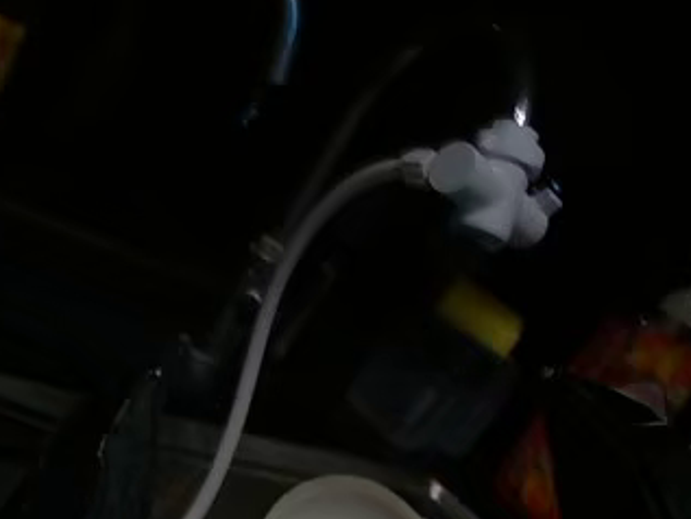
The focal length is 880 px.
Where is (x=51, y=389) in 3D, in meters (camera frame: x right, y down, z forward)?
(-0.172, 0.076, 0.495)

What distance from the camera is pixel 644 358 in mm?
748

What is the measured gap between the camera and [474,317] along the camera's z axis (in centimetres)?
74.9

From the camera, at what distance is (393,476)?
2.376 feet

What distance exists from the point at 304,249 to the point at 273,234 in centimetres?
8.0

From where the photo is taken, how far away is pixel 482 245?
0.486 metres

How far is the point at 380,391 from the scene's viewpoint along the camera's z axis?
0.761 m

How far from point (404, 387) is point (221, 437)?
0.760 feet

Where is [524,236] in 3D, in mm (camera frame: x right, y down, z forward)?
(96, -12, 478)

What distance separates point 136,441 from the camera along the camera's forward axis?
0.093 meters

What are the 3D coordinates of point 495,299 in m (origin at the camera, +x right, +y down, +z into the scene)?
(0.132, 0.037, 0.774)

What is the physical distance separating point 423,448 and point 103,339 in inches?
13.21

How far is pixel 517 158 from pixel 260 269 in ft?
0.680

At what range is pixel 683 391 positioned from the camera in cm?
75.8

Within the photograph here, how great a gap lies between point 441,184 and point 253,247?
19.5 centimetres

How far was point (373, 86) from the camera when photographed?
0.575 m

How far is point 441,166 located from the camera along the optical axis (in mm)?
443

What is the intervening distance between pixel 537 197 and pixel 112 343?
289mm
